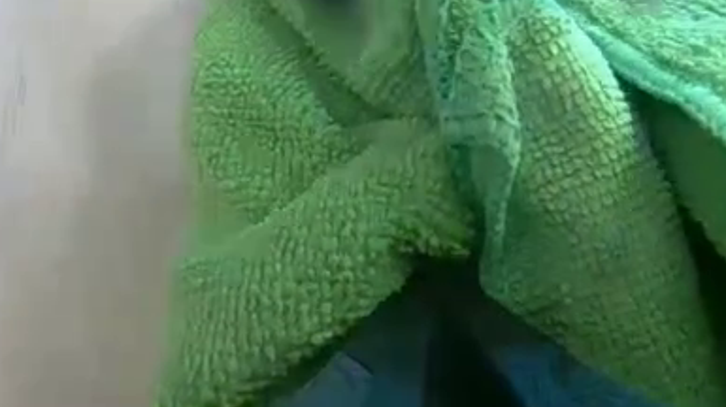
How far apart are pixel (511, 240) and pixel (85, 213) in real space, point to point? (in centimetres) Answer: Roughly 9 cm in a straight line.
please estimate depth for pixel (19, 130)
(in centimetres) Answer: 14 cm from the camera.
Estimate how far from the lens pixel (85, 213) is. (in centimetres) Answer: That's 13 cm.
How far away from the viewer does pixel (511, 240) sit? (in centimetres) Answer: 9 cm.
